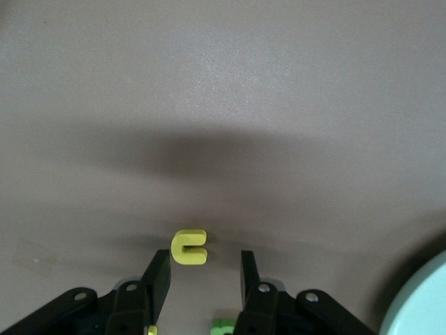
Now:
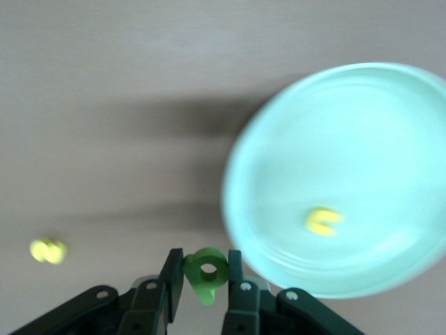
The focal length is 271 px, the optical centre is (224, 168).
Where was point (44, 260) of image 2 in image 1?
out of view
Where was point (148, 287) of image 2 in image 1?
on the gripper
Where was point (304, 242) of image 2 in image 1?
out of view
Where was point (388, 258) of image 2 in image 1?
out of view
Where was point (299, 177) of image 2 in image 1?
out of view
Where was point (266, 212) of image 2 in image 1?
out of view
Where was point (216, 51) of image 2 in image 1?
[410, 168]
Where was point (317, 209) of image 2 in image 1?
out of view
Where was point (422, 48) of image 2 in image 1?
out of view
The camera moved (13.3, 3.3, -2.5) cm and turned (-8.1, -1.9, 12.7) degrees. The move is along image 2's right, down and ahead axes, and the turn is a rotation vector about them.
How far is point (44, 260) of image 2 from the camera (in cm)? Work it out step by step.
Match in image 1: out of view, so can't triangulate
Estimated depth: about 25.4 cm
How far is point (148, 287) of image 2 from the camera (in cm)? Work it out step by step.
Match in image 1: it moves with the camera, so can't triangulate
Estimated depth: about 11.4 cm
